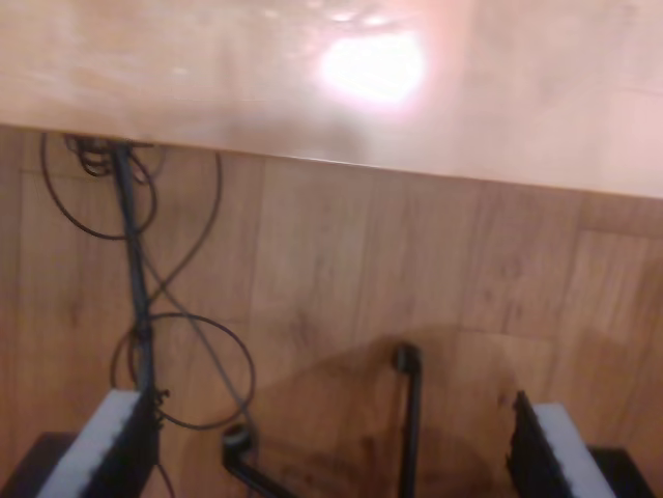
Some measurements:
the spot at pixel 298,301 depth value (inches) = 37.4
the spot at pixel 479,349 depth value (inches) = 39.2
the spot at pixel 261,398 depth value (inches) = 38.8
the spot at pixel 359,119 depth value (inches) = 10.8
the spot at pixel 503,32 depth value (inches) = 10.6
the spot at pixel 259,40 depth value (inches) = 10.3
